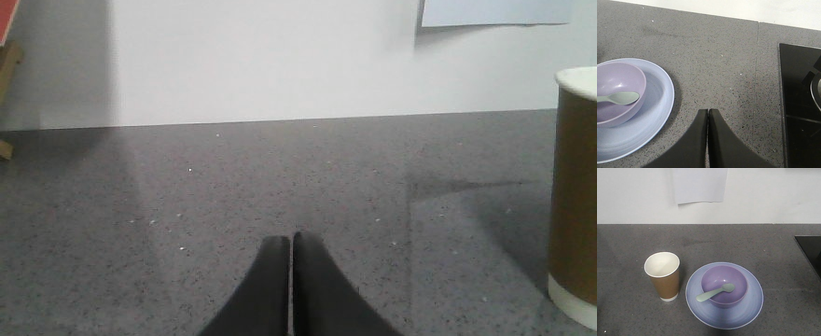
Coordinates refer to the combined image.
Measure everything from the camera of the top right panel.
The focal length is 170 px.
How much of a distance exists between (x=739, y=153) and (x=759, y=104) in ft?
1.01

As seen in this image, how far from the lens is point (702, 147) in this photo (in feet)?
0.24

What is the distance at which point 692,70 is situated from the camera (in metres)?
0.42

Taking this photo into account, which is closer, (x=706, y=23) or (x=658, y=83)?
(x=658, y=83)

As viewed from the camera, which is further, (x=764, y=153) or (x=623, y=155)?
(x=764, y=153)

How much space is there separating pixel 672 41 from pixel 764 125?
1.068 ft

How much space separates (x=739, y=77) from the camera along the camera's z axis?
408mm

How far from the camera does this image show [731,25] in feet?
1.82

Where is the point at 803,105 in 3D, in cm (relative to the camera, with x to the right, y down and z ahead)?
(19.1, 5.8, 35.9)

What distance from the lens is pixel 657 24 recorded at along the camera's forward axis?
55.3cm

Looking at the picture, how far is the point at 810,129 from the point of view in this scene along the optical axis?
1.066 ft

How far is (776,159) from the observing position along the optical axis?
29.2 cm

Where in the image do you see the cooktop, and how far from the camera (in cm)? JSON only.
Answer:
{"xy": [800, 105], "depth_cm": 35.9}

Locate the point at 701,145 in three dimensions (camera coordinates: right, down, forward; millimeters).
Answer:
(-3, 29, 75)

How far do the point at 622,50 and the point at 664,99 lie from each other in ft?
0.70

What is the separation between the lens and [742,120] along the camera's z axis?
0.34 m

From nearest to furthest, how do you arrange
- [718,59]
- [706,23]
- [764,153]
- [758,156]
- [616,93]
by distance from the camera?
[758,156], [764,153], [616,93], [718,59], [706,23]

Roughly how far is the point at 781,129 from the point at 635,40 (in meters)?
0.43

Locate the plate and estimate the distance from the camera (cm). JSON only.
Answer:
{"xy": [658, 101], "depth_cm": 35.1}
